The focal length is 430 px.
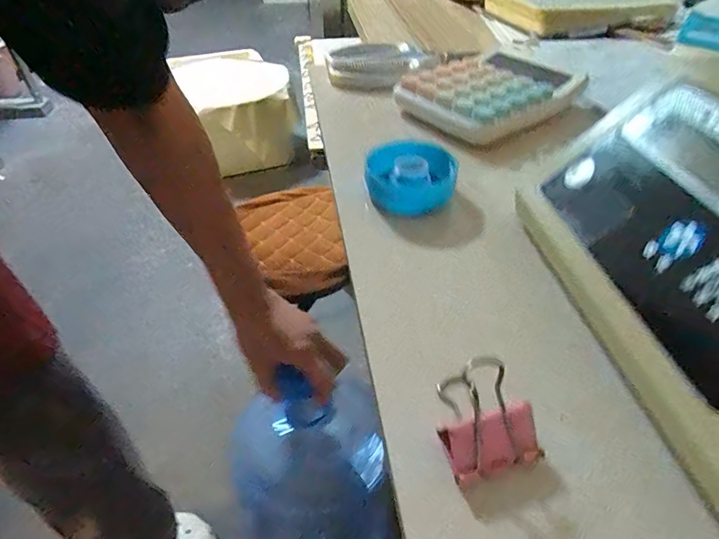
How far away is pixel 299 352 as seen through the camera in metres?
0.446

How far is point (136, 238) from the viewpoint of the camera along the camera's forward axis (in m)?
2.268

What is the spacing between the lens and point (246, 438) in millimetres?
1129

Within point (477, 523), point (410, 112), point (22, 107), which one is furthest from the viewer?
point (22, 107)

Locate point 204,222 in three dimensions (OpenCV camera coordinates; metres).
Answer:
(-0.158, -0.048, 0.440)

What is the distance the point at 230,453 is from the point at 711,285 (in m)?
1.170

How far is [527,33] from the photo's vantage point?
1.749 feet

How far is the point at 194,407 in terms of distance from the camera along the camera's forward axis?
1.153 metres

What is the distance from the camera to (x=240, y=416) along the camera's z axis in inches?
44.97

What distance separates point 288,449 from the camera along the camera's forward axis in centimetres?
111.0

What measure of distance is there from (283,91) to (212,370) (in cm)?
111.8

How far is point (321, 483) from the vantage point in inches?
42.13

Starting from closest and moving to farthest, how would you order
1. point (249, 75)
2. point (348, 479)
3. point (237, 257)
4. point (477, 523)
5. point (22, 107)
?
point (477, 523), point (237, 257), point (348, 479), point (249, 75), point (22, 107)

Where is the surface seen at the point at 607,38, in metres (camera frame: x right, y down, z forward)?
(0.302, -0.281, 0.511)

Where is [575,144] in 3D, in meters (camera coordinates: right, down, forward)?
(0.118, -0.068, 0.229)

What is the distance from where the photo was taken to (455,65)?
37.5cm

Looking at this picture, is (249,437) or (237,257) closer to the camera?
(237,257)

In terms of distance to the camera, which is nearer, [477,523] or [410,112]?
[477,523]

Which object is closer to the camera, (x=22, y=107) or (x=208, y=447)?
(x=208, y=447)

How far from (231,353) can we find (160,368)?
0.646 feet

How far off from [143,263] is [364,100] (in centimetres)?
216.2

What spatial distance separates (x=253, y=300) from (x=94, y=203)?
2.247m
